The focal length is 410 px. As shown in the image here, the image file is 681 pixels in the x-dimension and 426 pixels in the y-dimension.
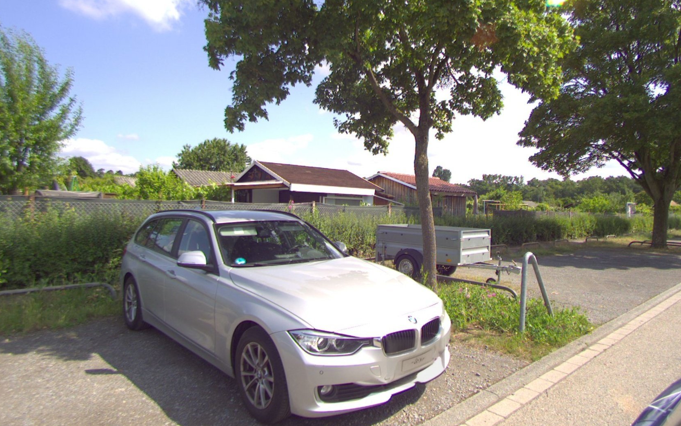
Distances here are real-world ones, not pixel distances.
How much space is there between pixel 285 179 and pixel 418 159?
758 cm

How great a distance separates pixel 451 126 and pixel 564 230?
16419 mm

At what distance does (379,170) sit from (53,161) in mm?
12542

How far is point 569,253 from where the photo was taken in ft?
46.2

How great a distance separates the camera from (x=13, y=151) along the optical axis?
917cm

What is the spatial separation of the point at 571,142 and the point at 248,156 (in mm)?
41451

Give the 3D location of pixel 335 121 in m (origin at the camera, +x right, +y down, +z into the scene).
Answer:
(-0.09, -1.60, 7.35)

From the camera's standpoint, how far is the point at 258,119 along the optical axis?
17.2ft

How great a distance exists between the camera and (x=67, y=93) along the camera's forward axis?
9.77 metres

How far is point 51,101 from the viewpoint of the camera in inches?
395

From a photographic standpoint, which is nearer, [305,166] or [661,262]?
[661,262]

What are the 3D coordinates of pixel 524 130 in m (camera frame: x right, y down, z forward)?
(8.44, -3.64, 18.62)

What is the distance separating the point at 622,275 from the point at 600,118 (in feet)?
19.2

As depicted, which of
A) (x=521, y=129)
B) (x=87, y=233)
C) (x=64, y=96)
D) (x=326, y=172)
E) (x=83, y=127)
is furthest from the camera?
(x=521, y=129)

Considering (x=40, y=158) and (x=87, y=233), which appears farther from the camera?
(x=40, y=158)

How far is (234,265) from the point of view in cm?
553

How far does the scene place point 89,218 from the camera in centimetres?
736

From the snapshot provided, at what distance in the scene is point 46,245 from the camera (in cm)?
688

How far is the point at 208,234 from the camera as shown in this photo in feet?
12.9

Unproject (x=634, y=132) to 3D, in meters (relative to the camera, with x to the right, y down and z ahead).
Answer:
(9.59, -2.54, 13.30)

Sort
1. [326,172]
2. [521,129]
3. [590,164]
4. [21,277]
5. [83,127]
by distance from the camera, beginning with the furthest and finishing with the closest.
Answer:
[590,164] → [521,129] → [326,172] → [83,127] → [21,277]

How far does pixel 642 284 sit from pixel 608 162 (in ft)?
44.3

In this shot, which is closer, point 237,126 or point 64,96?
point 237,126
